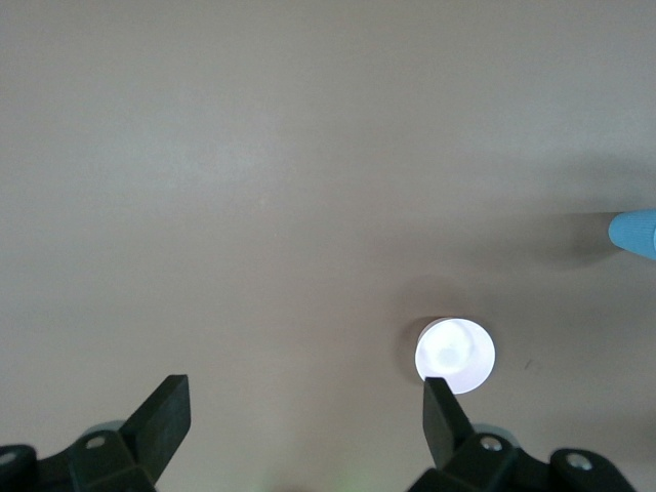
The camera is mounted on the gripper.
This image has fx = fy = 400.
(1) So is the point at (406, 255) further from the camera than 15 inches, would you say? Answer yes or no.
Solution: Yes
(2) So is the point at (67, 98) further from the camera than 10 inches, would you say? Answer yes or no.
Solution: Yes
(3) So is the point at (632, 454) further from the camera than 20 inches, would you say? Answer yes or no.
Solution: Yes
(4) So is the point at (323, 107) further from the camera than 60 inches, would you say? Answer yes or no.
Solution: No
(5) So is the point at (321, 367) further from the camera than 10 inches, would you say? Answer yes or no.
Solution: Yes
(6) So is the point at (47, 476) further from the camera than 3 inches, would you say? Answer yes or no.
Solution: Yes
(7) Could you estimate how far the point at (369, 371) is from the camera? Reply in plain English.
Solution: Somewhere near 25.2 inches.
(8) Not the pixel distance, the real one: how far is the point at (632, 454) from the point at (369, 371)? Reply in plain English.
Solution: They're about 18.0 inches apart.
